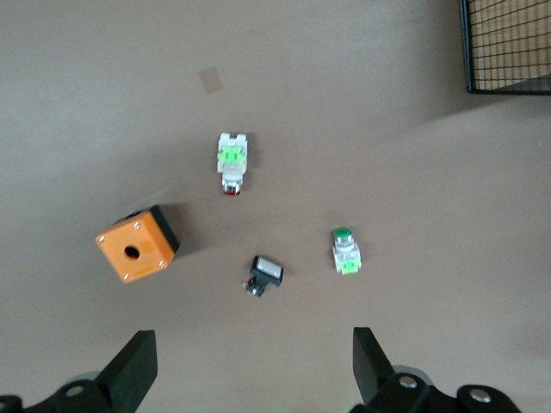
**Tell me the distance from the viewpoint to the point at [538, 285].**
53.6 cm.

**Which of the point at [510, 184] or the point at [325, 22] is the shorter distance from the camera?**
The point at [325, 22].

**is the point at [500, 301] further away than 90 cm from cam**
No.

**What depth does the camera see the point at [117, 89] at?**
43.8 cm.

